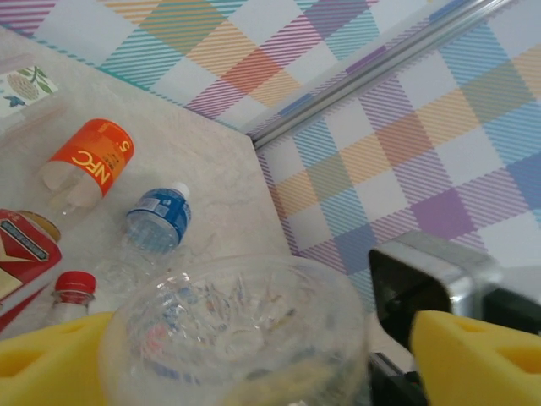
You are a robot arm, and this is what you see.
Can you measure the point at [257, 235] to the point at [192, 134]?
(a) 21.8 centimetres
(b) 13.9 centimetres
(a)
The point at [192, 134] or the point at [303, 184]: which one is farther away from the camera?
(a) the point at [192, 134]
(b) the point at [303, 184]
(b)
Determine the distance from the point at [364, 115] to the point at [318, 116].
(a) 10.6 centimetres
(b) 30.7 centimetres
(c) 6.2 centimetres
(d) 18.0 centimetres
(a)
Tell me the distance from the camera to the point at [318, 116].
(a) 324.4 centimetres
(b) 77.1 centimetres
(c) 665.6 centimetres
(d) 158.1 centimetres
(b)
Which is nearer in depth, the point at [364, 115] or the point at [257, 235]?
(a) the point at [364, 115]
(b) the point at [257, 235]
(b)
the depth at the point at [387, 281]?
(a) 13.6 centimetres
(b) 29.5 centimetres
(a)
